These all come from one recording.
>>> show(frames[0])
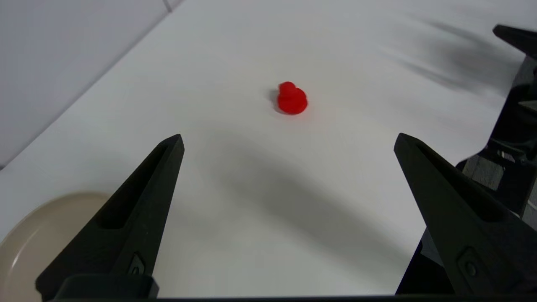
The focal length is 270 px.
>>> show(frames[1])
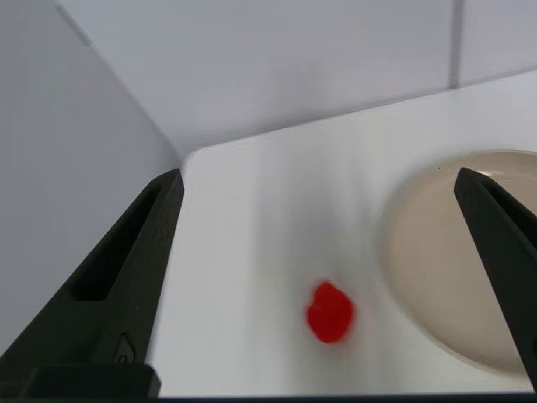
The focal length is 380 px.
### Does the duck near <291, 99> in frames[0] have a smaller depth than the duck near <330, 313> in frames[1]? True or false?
false

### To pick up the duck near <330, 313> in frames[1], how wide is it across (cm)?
4.6

